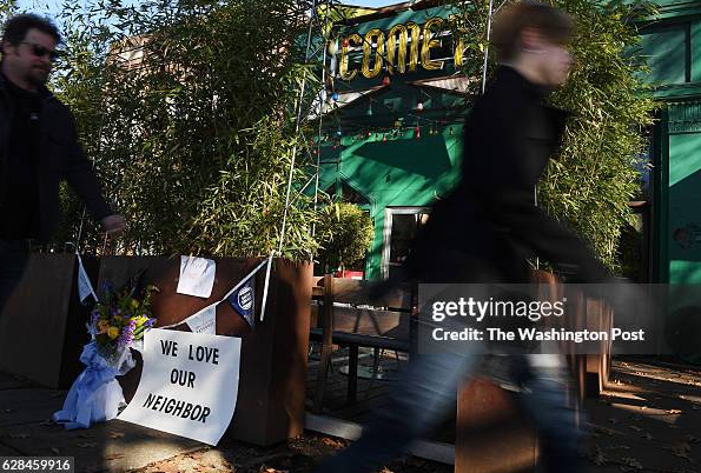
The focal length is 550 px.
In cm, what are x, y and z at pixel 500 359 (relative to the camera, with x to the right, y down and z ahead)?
(50, 41, 184)

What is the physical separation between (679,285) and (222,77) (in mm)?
3276

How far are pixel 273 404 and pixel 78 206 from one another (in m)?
4.29

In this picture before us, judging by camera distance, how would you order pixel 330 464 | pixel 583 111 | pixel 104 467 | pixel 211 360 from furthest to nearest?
pixel 583 111 > pixel 211 360 > pixel 104 467 > pixel 330 464

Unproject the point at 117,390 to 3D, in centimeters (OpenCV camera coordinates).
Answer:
(-174, 115, 410)

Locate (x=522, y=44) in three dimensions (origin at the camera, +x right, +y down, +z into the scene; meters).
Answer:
(0.57, -0.64, 1.82)

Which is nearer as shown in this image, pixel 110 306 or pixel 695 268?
pixel 110 306

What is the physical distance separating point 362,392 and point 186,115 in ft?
10.1

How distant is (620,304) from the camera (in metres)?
1.59

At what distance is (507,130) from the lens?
1.66m

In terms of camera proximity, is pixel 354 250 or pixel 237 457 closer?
pixel 237 457

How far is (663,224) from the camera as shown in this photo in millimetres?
9168

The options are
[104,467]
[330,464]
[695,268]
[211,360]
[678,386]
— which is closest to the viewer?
[330,464]

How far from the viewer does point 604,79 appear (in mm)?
6081

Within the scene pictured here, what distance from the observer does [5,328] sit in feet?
19.9

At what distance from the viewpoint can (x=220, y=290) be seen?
3865mm

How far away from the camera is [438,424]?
6.08 ft

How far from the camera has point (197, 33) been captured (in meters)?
4.14

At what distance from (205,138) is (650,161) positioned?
8.30 m

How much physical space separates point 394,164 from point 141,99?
300 inches

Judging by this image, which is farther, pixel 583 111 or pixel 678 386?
pixel 678 386

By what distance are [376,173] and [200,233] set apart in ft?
25.7

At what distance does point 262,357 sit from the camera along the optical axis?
361cm
